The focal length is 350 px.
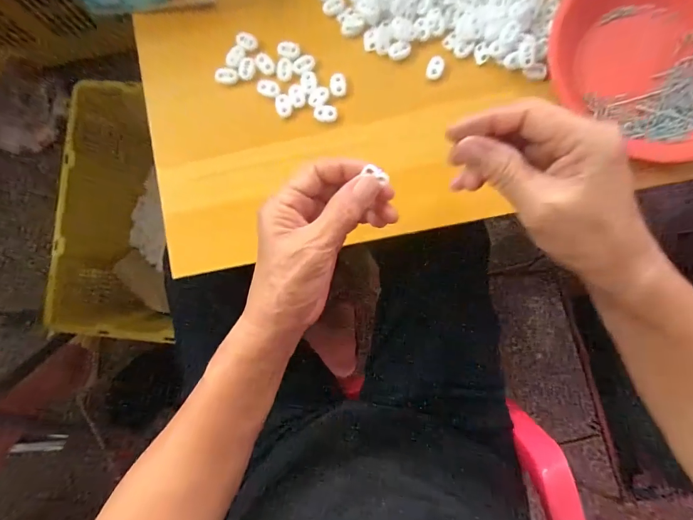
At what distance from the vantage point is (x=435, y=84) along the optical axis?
0.347 m

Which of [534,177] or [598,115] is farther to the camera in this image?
[598,115]

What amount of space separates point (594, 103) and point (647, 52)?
7.5 cm

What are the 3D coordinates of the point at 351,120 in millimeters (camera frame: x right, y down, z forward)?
(5, -139, 346)

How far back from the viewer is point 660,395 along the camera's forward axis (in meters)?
0.270

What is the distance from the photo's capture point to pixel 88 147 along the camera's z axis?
0.673 meters

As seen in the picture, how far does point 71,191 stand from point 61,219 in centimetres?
5.6

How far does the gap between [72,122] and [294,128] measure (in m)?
0.568

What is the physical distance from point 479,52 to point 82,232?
2.399 feet

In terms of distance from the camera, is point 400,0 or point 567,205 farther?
point 400,0

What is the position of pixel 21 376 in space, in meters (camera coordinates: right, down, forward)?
(-0.564, 0.203, 0.605)

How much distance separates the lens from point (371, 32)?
1.126 feet

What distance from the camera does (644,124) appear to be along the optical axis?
0.327 m

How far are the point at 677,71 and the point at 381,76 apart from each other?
11.09 inches

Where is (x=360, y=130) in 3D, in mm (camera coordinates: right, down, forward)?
(14, -130, 347)

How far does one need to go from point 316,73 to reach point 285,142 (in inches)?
2.89

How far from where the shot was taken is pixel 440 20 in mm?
340

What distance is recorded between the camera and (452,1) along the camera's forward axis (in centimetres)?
33.6

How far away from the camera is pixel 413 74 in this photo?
1.137ft

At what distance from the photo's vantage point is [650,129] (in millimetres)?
327

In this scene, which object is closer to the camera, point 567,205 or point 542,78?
point 567,205
